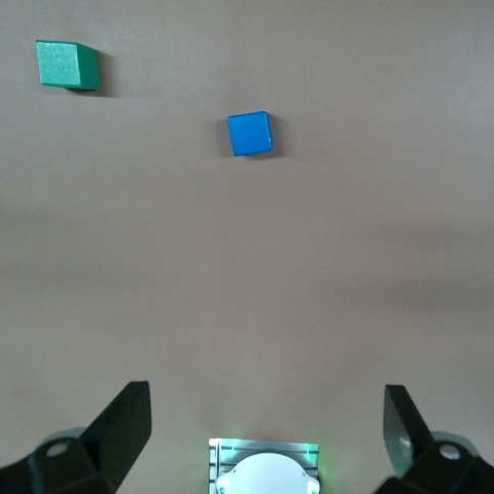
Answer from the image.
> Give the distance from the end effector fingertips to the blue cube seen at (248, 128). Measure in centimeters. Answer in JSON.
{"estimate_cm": 39.7}
